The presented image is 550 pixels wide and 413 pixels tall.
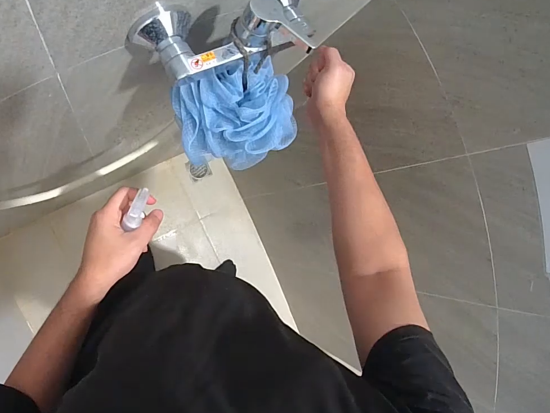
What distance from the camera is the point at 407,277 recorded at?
389 millimetres

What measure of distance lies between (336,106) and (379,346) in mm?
324

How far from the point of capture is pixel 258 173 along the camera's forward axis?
1.427m

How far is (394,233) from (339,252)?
0.076 meters

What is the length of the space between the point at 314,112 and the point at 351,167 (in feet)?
0.366

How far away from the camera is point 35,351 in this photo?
0.314m

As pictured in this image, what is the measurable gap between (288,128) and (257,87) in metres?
0.067

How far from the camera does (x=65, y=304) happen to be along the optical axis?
347 millimetres

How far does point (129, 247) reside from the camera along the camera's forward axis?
382 millimetres

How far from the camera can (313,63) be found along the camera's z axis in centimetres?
52.3

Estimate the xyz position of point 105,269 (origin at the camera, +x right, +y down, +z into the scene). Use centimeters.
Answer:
(-19.5, 7.6, 36.4)

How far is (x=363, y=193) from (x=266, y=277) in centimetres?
115.2

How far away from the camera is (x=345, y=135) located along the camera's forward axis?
47.4 cm

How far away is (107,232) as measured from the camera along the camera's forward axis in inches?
14.76

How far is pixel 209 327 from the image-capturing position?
34.4 centimetres

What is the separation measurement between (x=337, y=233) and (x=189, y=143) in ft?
0.723

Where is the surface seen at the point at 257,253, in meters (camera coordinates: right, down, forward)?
(-0.072, 0.206, 1.510)

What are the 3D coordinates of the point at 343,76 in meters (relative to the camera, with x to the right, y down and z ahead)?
(0.111, -0.188, 0.483)
